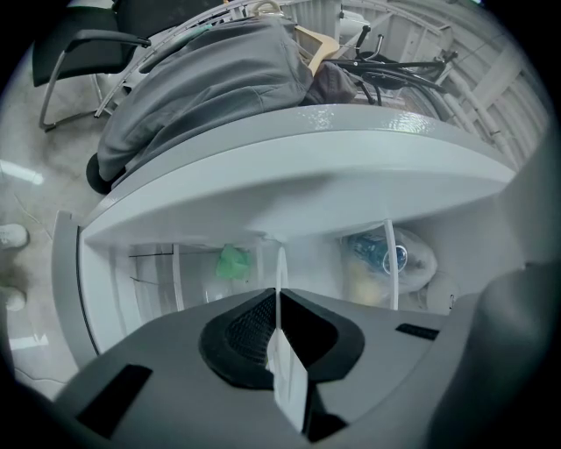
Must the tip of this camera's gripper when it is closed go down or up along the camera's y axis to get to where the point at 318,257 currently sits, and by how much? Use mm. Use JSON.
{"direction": "down", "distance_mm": 63}

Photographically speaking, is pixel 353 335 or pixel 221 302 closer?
pixel 353 335

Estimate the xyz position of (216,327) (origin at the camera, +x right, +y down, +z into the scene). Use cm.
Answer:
(-2.9, 4.9, 5.0)

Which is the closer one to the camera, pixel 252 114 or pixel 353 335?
pixel 353 335

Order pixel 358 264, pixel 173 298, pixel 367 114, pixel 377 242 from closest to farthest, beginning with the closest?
pixel 367 114 → pixel 173 298 → pixel 377 242 → pixel 358 264

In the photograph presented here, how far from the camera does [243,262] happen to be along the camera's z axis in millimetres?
408

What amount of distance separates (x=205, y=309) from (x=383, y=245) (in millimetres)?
287

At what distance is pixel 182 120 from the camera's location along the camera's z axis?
204 millimetres

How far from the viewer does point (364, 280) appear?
30.8cm

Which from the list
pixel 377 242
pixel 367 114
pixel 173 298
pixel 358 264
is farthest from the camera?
pixel 358 264

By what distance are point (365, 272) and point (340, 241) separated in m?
0.144

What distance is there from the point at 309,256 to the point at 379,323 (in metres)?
0.417

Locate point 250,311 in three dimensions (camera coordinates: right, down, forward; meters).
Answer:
(-0.017, 0.052, 0.070)

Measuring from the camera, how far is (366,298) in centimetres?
29.7

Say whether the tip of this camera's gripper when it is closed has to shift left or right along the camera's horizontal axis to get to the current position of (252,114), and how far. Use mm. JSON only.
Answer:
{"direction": "left", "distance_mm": 56}

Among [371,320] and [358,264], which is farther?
[358,264]

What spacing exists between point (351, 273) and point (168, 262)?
0.468 meters

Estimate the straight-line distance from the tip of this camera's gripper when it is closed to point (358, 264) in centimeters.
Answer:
31.5

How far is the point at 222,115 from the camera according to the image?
0.203 meters

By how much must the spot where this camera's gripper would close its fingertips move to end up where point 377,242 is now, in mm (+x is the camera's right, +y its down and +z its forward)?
(200, -16, 127)

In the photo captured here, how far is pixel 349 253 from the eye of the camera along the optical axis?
14.66 inches

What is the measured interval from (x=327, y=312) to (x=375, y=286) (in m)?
0.346

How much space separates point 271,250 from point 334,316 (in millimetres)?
406

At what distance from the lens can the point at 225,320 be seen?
0.057 meters

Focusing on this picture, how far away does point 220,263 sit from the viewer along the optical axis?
13.41 inches

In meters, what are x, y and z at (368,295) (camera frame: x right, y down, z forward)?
(0.249, 0.194, 0.296)

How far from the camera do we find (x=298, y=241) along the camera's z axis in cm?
46.4
